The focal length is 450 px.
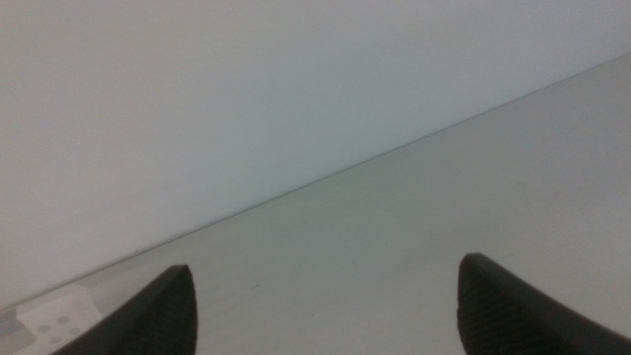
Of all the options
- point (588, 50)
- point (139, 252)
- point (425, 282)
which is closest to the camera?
point (425, 282)

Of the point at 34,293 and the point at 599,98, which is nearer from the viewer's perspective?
the point at 34,293

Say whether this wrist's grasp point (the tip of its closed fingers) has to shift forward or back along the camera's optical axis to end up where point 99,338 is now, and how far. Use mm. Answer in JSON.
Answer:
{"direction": "back", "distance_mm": 37}

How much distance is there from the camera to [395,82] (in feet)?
1.892

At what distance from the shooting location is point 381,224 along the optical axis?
22.43 inches

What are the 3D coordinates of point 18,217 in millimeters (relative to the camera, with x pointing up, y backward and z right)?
(-44, -491, -325)

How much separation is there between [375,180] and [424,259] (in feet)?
0.497

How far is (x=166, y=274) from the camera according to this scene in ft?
0.347

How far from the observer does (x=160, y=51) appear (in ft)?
1.489

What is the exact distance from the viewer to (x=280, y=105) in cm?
53.2

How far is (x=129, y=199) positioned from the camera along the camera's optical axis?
1.730 feet

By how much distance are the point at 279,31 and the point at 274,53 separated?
0.081ft

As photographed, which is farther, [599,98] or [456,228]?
[599,98]

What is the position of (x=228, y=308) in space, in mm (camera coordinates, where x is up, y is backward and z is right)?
(-151, -518, -100)

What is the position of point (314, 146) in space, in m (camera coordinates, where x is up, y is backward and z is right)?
(0.041, -0.585, -0.001)

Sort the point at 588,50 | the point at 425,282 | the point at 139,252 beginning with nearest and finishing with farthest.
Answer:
the point at 425,282, the point at 139,252, the point at 588,50

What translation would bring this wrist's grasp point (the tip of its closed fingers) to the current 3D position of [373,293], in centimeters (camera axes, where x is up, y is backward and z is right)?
(-9.8, -37.9, 6.1)

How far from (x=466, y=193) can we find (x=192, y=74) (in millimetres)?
365

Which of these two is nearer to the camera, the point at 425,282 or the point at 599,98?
the point at 425,282

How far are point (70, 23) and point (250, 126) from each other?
207 millimetres

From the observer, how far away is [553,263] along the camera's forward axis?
479mm

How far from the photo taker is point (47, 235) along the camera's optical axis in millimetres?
515

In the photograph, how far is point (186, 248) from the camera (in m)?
0.601

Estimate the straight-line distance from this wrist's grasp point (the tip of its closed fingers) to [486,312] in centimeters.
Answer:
3.9

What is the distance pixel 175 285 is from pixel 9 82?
1.394 feet

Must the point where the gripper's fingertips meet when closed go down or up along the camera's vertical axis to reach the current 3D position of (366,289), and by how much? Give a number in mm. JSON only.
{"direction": "down", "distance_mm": 95}

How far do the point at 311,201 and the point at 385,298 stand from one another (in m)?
0.184
